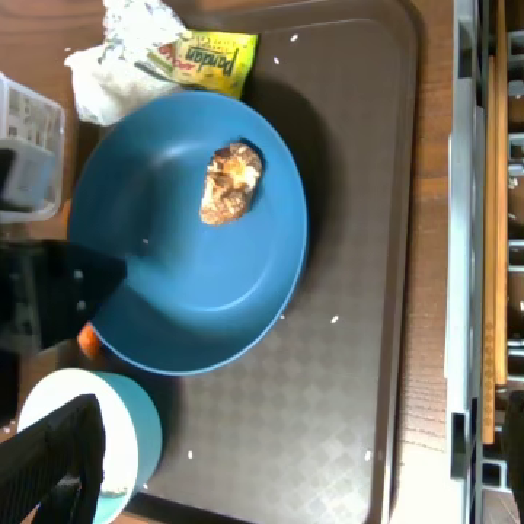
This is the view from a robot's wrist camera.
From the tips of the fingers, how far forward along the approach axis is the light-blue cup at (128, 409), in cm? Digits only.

19.8

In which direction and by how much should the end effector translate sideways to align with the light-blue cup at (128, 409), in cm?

left: 13.3

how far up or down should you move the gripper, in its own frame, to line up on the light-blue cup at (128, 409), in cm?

down: 17.4

